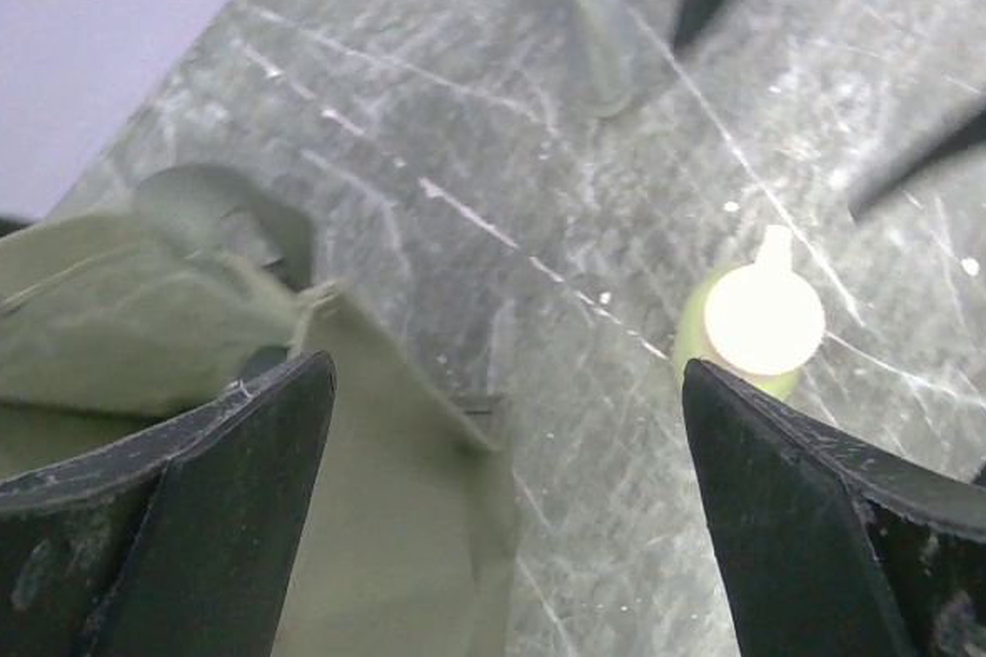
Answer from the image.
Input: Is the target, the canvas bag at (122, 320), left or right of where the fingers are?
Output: Left, I think.
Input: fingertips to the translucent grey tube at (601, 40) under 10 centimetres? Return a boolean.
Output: False
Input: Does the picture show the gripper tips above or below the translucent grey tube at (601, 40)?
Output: In the picture, the gripper tips are below the translucent grey tube at (601, 40).
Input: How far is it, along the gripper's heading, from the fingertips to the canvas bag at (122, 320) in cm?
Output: It's 9.0 centimetres.
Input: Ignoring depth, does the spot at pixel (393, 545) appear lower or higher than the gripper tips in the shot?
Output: The spot at pixel (393, 545) is lower in the shot.
